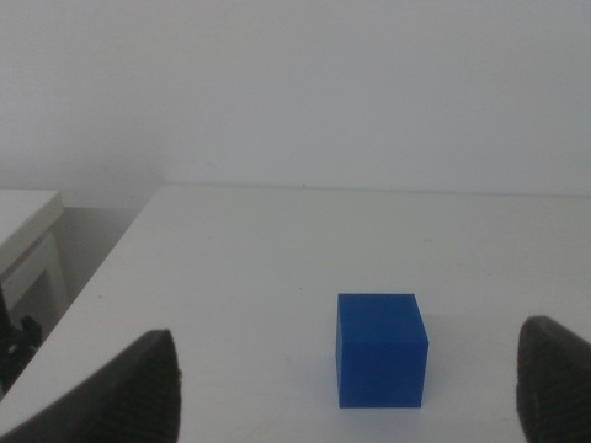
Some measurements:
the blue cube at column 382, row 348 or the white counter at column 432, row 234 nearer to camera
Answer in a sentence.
Of the blue cube at column 382, row 348 and the white counter at column 432, row 234, the lower depth value goes to the blue cube.
